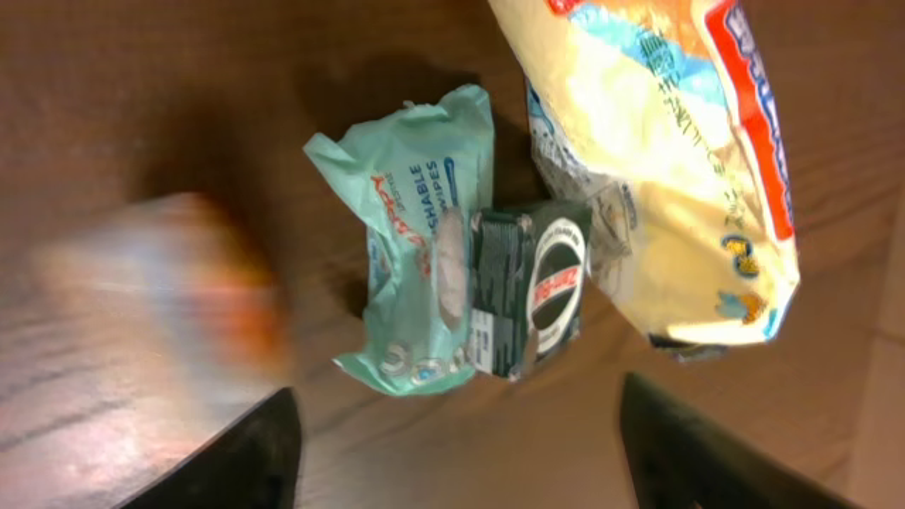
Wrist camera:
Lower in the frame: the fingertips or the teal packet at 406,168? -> In the frame, the fingertips appear lower than the teal packet at 406,168.
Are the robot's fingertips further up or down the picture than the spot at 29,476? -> The robot's fingertips are further up in the picture.
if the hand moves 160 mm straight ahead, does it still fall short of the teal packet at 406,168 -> no
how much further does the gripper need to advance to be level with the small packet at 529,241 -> Depth-wise, along the approach, the small packet at 529,241 lies in front of the fingers by 8.1 cm.
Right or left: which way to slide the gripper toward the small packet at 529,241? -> With the gripper as reference, the small packet at 529,241 sits to the right.
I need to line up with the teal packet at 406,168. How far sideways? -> Compared with the fingertips, the teal packet at 406,168 sits off to the side by 1.5 cm left.
